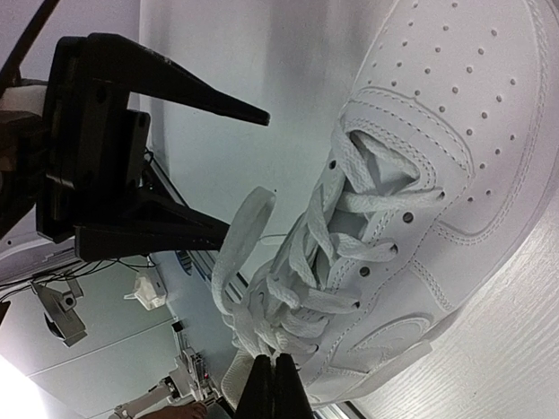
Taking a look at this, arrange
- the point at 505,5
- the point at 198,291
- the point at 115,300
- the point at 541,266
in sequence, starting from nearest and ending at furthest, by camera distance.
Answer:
the point at 505,5
the point at 541,266
the point at 198,291
the point at 115,300

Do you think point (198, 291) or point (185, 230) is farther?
point (198, 291)

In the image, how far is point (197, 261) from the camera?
0.490 meters

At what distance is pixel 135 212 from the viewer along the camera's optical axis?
15.5 centimetres

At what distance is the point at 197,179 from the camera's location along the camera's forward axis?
42.5cm

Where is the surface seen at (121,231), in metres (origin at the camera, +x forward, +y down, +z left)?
(0.129, 0.010, 0.073)

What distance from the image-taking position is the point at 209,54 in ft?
0.995

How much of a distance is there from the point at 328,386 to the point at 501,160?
4.75 inches

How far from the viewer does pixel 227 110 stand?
4.95 inches

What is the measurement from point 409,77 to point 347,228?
57 millimetres

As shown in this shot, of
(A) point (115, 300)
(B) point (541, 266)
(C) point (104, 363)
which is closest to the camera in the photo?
(B) point (541, 266)

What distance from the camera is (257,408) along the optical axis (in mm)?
64

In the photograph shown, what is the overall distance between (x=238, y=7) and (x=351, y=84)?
0.490ft

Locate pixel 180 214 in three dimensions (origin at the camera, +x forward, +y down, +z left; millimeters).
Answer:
(166, 3, 55)

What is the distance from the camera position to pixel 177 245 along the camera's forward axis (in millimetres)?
141

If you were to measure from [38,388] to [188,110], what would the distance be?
6.892ft

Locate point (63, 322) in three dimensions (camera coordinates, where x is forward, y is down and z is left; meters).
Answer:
(0.654, 0.306, 0.582)

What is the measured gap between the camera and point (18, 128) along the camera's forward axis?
0.239 feet

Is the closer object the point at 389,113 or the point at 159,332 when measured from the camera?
the point at 389,113

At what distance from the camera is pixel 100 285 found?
1313mm

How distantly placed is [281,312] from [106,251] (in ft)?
0.281

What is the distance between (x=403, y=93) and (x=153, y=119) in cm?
53.4
